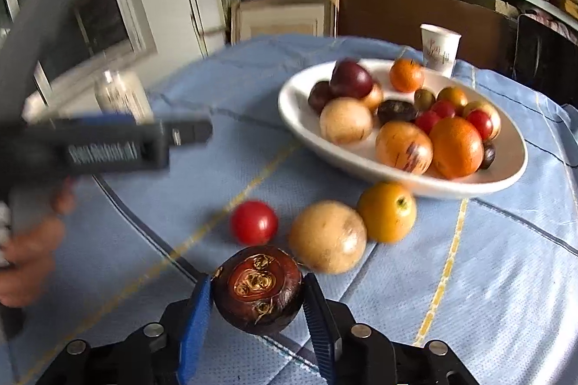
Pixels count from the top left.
> Suppose wrapping paper unrolled sideways across the frame reached the dark brown round fruit at <257, 303> first and the paper cup second. Which edge, right or left, did it start at?
left
> If a sensor reports each object's distance from the lens in meters, which reading would be higher, the red tomato at <254, 222> or the paper cup?
the paper cup
> To set a cup down as far from the paper cup as possible, which side of the image should it go on, right or left?
left
> Which way, rightward or leftward in the camera's view, must the yellow-orange fruit at <385, 212> be slid to knock into the red tomato at <254, 222>?
leftward
